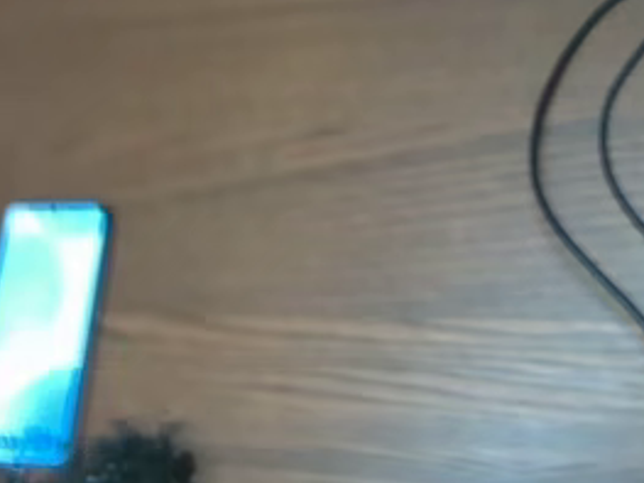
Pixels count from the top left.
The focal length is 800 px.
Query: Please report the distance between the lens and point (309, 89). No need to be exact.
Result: Roughly 513 mm
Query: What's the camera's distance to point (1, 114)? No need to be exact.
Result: Roughly 591 mm
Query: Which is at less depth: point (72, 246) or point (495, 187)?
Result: Point (495, 187)
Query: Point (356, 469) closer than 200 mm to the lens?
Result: No
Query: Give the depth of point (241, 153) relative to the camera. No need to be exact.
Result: Roughly 517 mm
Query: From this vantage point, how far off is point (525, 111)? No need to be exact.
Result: Roughly 460 mm
